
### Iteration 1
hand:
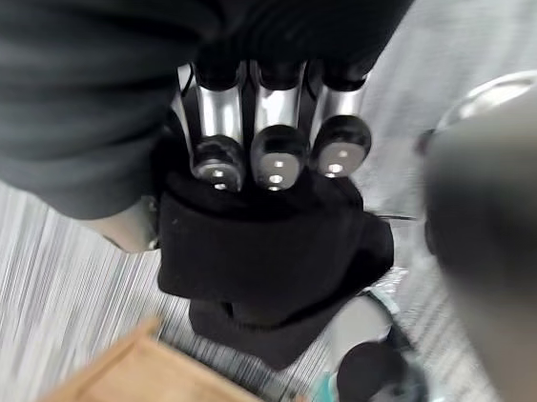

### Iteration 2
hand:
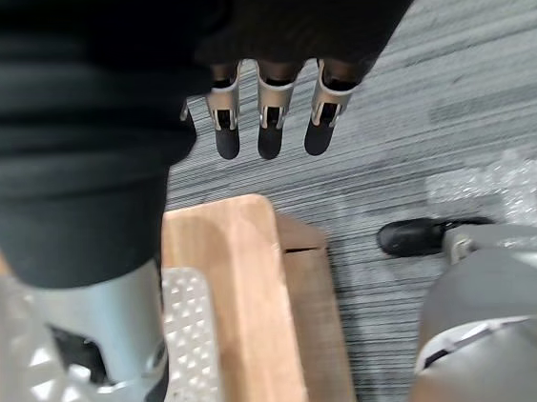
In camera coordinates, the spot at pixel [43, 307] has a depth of six centimetres.
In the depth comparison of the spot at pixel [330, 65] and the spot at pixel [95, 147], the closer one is the spot at pixel [95, 147].
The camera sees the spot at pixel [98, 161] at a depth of five centimetres.
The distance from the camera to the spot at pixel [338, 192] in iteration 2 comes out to sixty-four centimetres.
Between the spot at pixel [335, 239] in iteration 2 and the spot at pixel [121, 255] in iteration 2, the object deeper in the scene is the spot at pixel [335, 239] in iteration 2.
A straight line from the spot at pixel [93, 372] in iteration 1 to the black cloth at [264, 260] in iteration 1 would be fifty-five centimetres long.
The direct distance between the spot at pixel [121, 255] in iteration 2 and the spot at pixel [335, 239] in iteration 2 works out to sixty centimetres.
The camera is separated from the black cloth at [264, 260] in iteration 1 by ten centimetres.
